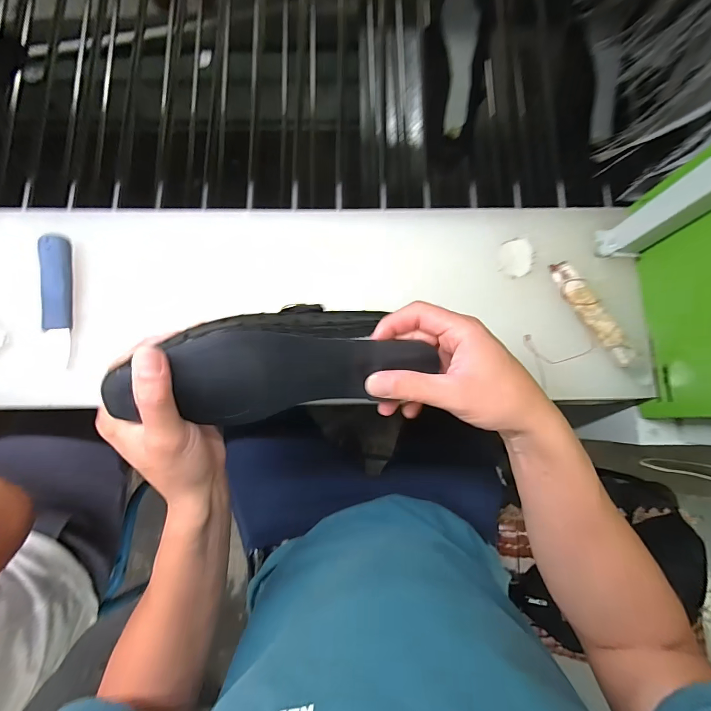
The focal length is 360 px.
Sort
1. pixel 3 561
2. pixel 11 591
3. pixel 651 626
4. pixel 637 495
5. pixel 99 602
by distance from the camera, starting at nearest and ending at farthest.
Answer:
pixel 651 626 → pixel 3 561 → pixel 11 591 → pixel 99 602 → pixel 637 495

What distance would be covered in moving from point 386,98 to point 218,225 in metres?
0.541

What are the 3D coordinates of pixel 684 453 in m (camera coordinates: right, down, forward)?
(0.950, 0.282, 1.034)

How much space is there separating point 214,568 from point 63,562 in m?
0.344

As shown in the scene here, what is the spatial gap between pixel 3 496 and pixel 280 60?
0.902m

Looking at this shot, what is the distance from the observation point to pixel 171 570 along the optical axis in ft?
1.010

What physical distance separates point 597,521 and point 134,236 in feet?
1.913

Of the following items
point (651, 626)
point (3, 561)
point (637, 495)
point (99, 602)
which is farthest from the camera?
point (637, 495)

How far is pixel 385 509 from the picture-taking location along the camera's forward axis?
0.433 metres

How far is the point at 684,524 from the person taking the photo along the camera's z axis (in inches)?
21.65

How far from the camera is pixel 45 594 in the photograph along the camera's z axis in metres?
0.467

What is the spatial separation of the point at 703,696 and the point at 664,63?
1.896 ft

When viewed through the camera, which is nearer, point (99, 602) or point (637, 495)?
point (99, 602)

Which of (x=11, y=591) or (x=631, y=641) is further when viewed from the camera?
(x=11, y=591)

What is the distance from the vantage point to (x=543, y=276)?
42.4cm

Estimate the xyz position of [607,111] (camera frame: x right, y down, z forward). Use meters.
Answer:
(0.327, -0.316, 0.465)

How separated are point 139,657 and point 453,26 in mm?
790

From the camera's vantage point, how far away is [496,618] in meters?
0.286

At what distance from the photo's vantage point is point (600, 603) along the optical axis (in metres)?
0.295

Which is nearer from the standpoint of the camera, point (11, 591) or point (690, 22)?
point (690, 22)

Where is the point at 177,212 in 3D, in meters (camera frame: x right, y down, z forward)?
(-0.250, -0.201, 0.505)

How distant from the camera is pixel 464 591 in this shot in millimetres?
303

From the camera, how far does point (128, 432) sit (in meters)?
0.280
